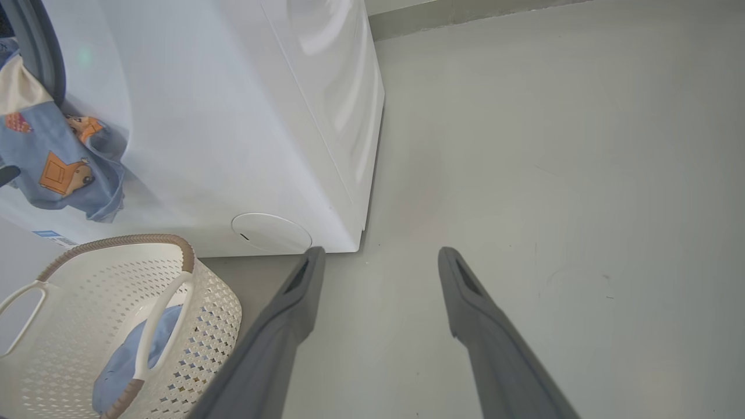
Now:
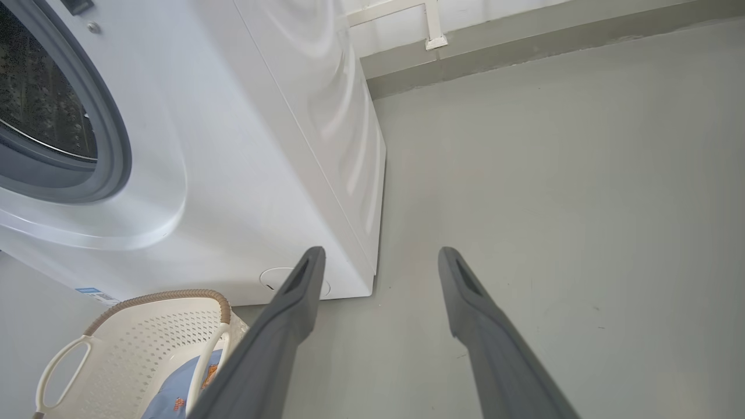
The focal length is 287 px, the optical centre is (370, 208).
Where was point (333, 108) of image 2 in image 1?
[321, 21]
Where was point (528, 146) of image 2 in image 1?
[545, 98]
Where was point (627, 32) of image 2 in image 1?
out of view
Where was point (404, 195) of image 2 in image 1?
[401, 146]
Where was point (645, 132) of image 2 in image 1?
[676, 90]
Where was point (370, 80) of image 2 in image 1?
[371, 18]
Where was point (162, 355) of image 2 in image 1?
[129, 305]
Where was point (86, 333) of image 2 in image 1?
[39, 278]
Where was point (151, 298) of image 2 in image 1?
[109, 243]
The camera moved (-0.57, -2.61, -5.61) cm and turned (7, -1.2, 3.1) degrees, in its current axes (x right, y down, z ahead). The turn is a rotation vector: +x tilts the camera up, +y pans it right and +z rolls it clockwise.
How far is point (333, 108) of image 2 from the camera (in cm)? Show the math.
Match in image 1: (321, 21)
Lens distortion: small
Corrected for the turn = (321, 21) rotated by (-7, 1.2, -3.1) degrees = (322, 70)
Disparity in y = 70 - 108 = -38 px
Pixels from centre = 70 - 208 = -138 px
Depth = (focal length * move down - pixels from centre * move ahead) / disparity = (287 * (-2.61) - (-138) * (-5.61)) / (-38) = (-749.07 - 774.18) / (-38) = -1523.25 / (-38) = 40.1 cm
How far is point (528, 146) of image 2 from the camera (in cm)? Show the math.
Match in image 1: (545, 98)
Lens distortion: small
Corrected for the turn = (545, 98) rotated by (-7, 1.2, -3.1) degrees = (541, 126)
Disparity in y = 126 - 146 = -20 px
Pixels from centre = 126 - 208 = -82 px
Depth = (focal length * move down - pixels from centre * move ahead) / disparity = (287 * (-2.61) - (-82) * (-5.61)) / (-20) = (-749.07 - 460.02) / (-20) = -1209.09 / (-20) = 60.5 cm
